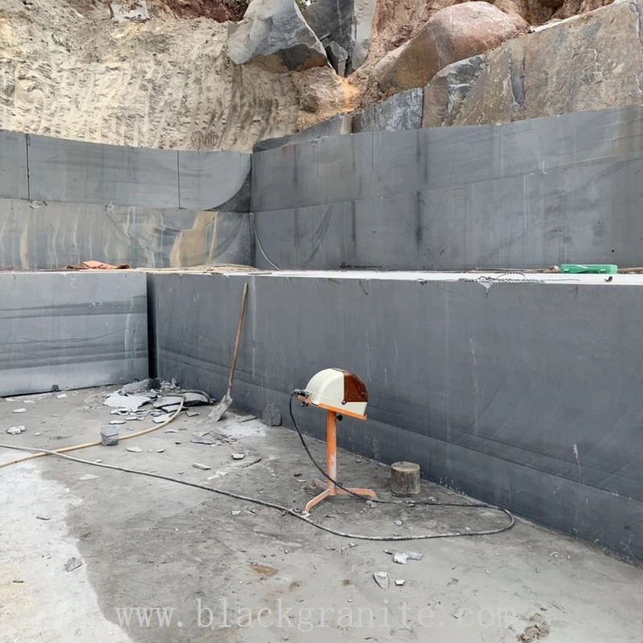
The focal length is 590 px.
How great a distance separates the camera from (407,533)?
10.1 ft

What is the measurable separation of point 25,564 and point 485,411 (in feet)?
8.24

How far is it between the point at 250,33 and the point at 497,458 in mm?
13387

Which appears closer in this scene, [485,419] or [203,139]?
[485,419]

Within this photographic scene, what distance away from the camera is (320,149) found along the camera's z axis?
955cm

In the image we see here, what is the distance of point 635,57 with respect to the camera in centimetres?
696

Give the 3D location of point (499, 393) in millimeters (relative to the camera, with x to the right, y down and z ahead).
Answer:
(990, 400, 3268)

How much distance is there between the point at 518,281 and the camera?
3209 mm

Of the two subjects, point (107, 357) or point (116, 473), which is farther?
point (107, 357)

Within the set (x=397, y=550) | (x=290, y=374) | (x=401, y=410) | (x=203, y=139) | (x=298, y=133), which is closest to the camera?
(x=397, y=550)

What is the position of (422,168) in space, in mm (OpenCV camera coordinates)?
(1345, -2041, 7832)

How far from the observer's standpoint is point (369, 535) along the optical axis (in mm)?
3070

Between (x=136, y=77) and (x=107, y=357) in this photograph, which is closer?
(x=107, y=357)

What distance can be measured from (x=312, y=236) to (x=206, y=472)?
19.7 ft

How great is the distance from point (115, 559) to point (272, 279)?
2946mm

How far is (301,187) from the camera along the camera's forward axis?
9992 mm

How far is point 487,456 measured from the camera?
3.37 metres

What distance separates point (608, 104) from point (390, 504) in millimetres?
6028

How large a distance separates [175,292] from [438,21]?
689cm

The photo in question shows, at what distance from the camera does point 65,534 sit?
3.21 metres

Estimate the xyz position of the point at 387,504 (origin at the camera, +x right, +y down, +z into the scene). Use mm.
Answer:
(394, 1087, 3494)

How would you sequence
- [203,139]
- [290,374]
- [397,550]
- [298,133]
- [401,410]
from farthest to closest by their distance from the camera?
1. [203,139]
2. [298,133]
3. [290,374]
4. [401,410]
5. [397,550]

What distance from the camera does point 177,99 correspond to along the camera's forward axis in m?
15.2
